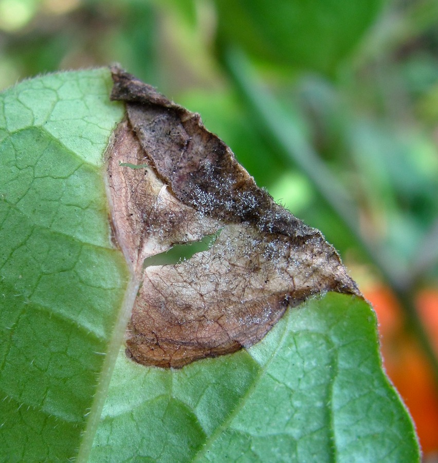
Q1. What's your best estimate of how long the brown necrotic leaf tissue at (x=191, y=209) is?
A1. 26 millimeters

